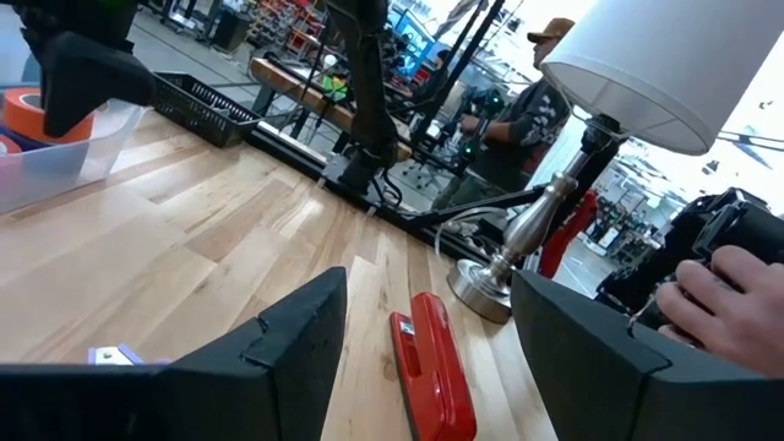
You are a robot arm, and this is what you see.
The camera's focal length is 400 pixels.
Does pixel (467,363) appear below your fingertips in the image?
Yes
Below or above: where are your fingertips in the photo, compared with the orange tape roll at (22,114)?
Below
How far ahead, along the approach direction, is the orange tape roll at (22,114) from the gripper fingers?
0.251m
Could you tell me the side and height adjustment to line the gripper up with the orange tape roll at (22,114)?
Left 0.331m, up 0.029m
